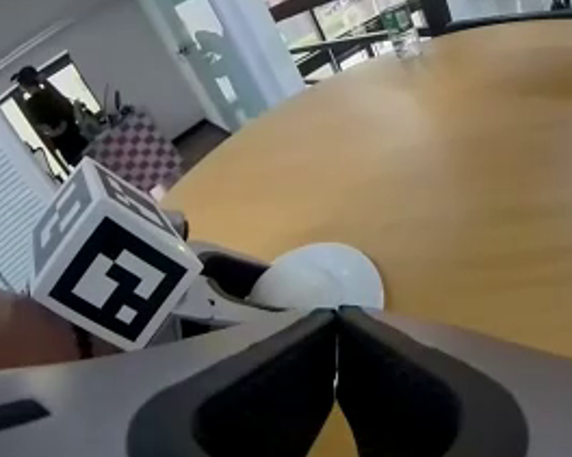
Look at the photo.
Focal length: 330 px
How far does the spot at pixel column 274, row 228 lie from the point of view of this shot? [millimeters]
The z-distance from the camera to the spot at pixel column 274, row 228 is 413 mm.

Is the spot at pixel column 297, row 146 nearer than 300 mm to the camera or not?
no

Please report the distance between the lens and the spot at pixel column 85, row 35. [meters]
The camera sees the spot at pixel column 85, row 35 at a depth of 3.178 m.

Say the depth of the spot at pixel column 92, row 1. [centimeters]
The range from the camera to the spot at pixel column 92, row 1 is 301.3 cm.

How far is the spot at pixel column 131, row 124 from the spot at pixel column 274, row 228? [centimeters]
The segment joining the spot at pixel column 131, row 124 and the spot at pixel column 274, row 228 has a length of 260.7 cm.

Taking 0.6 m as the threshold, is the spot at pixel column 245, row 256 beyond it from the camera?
no

